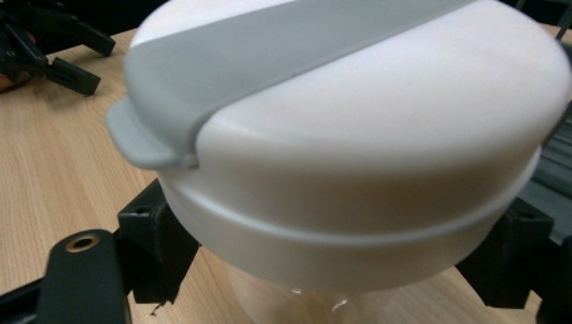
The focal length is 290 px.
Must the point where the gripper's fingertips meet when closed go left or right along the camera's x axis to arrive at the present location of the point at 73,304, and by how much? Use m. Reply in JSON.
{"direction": "left", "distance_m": 0.044}

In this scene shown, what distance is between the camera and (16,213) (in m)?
0.200

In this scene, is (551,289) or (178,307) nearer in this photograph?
(551,289)

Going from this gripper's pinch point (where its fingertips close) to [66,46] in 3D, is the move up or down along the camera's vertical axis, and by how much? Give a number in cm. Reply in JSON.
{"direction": "up", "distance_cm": 16.2}

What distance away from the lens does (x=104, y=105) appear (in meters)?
0.290

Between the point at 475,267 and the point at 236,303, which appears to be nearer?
the point at 475,267

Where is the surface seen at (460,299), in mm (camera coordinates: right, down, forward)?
(88, 69, 146)

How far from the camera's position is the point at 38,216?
0.646ft

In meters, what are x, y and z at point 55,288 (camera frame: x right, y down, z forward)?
(-0.041, 0.022, 0.052)

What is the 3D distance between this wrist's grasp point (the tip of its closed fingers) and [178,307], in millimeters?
101

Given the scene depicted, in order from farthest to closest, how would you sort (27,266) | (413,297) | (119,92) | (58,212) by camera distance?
(119,92) > (58,212) > (27,266) > (413,297)

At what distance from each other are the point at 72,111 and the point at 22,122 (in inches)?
1.71

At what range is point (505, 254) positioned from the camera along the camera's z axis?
0.219 feet

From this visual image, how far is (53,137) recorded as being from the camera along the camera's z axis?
0.259 metres

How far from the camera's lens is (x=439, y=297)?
5.77 inches

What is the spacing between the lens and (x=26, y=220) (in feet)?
0.641

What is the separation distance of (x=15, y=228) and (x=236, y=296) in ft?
0.524

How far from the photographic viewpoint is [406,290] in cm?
15.0

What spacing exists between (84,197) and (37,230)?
32 mm

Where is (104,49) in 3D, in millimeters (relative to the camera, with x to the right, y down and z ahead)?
(-227, -141, 366)

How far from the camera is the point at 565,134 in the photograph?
0.182 metres

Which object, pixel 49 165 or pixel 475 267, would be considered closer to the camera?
pixel 475 267

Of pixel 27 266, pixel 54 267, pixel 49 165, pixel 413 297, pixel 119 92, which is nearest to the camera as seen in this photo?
pixel 54 267

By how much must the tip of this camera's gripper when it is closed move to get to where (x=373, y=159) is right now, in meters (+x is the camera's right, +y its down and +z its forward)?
(0.003, -0.007, -0.074)

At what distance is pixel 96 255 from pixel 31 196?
20.9cm

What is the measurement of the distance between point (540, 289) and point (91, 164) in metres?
0.270

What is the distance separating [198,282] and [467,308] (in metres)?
0.137
